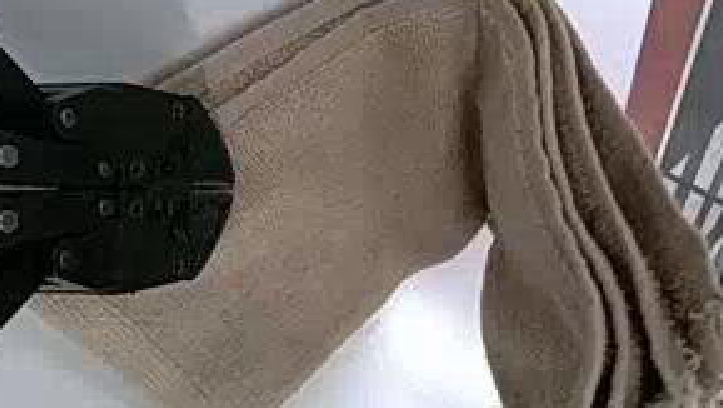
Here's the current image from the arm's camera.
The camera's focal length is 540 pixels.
camera-to-pixel (636, 116) distance	106.2 inches
camera-to-pixel (221, 63) distance	7.7 inches
camera-to-pixel (336, 16) distance	8.3 inches
camera-to-pixel (83, 18) distance	6.7 inches
camera-to-pixel (714, 224) distance	231.1 inches
camera-to-pixel (273, 26) distance	7.9 inches
lens-to-pixel (171, 38) distance	7.4 inches
d(pixel (221, 63), pixel (636, 116))	115.9 inches
